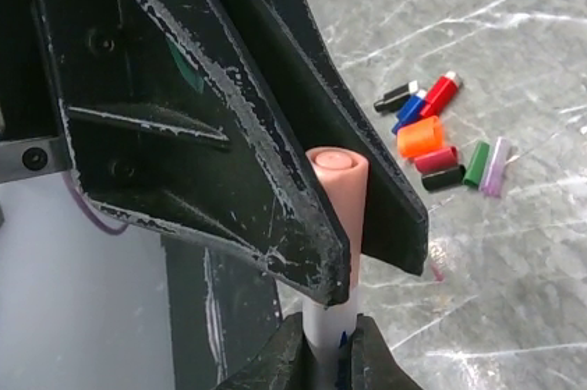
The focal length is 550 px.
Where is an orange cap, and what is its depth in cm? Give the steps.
Pixel: (420, 138)
Edge pixels: (398, 146), (442, 130)
Span in the image = sqrt((442 - 398)^2 + (146 - 130)^2) = 47 px
Actual span: about 3.5 cm
Depth = focal length * actual span / span in the image = 550 * 3.5 / 47 = 41.0 cm
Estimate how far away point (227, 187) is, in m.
0.116
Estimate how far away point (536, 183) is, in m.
0.351
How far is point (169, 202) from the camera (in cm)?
13.3
